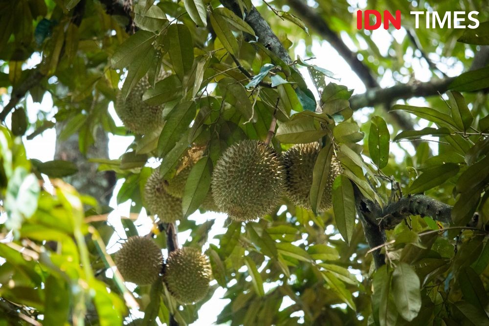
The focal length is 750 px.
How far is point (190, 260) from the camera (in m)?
2.420
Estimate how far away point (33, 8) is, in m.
2.483
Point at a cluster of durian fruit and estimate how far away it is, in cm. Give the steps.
Location: (174, 269)
Edge pixels: (116, 252), (209, 282)
Size in pixels = sqrt((209 - 116)**2 + (282 - 252)**2) = 98 px
Actual size ~ 31.3 cm
Distance from the camera = focal length * actual size / size in pixels = 750 * 31.3 / 98 = 239.5 cm
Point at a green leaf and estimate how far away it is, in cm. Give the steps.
Location: (321, 175)
Edge pixels: (313, 211), (328, 141)
Size in pixels = sqrt((328 - 313)**2 + (211 - 141)**2) = 72 px
Actual size ~ 17.2 cm
Distance from the camera = focal length * actual size / size in pixels = 750 * 17.2 / 72 = 179.2 cm
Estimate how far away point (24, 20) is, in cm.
248.8
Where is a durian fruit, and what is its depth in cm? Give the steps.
Location: (247, 180)
Edge pixels: (235, 220), (259, 142)
Size in pixels = sqrt((259 - 235)**2 + (220 - 142)**2) = 82 px
Actual size ~ 21.4 cm
Distance from the camera = focal length * actual size / size in pixels = 750 * 21.4 / 82 = 195.7 cm
